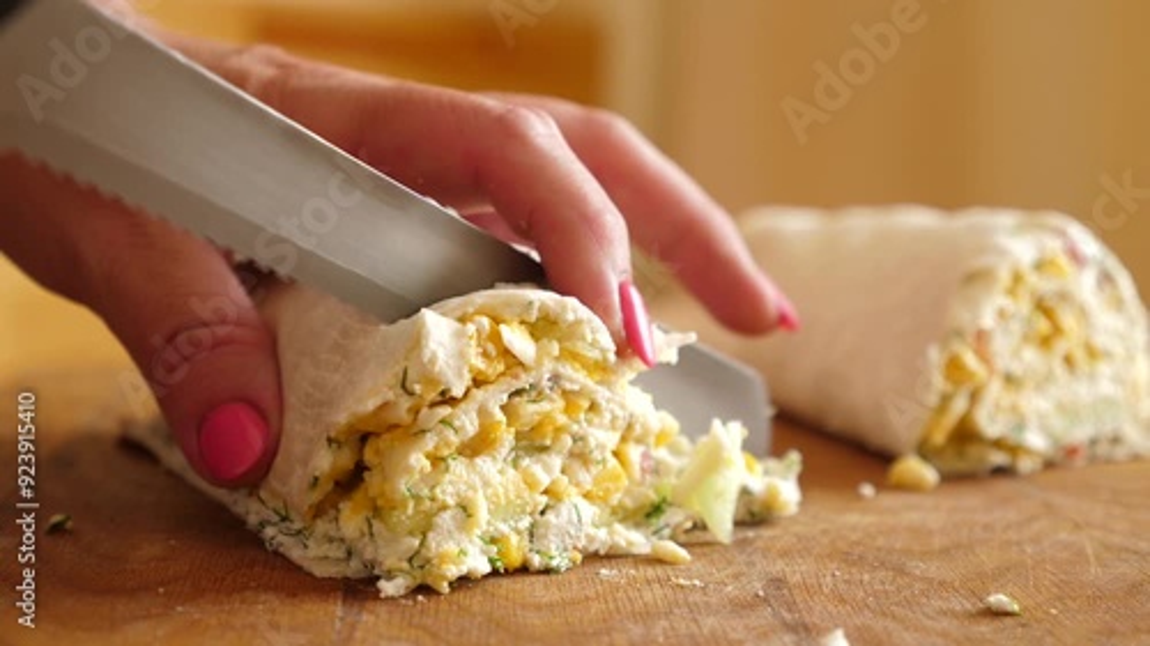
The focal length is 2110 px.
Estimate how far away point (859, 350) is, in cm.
46.7
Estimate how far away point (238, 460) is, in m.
0.347
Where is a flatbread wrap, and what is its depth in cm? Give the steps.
Position in the image: (481, 447)
Edges: (136, 428), (794, 470)
Span in pixels = √((794 - 136)² + (470 - 428)²) = 659 px
Real span ≈ 10.5 cm
Depth = focal length · real span / span in pixels = 2110 · 10.5 / 659 = 33.6 cm
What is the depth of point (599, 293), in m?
0.339
